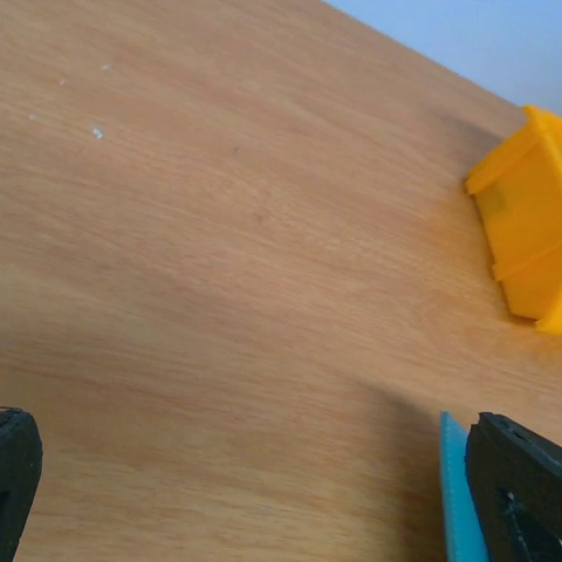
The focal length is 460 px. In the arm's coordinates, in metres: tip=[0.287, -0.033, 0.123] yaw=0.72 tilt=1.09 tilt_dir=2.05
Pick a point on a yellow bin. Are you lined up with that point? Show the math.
Yellow bin: pixel (549, 190)
Where the gripper would land, going straight down: (132, 504)
Offset right in the picture ≈ 0.252 m
Offset up in the picture ≈ 0.215 m
Picture right, in the arm's axes = (cos(yaw), sin(yaw)) = (cos(0.72), sin(0.72)) = (0.752, 0.659)
Picture up, in the arm's axes = (-sin(yaw), cos(yaw)) = (-0.659, 0.752)
Move = offset right * picture right + offset up * picture up = 0.252 * (0.752, 0.659) + 0.215 * (-0.659, 0.752) = (0.048, 0.328) m
New position = tip + move = (0.287, -0.033) + (0.048, 0.328) = (0.335, 0.295) m
Length of the move = sqrt(0.048^2 + 0.328^2) = 0.331 m
Lined up (within 0.02 m)? 0.331 >= 0.02, so no
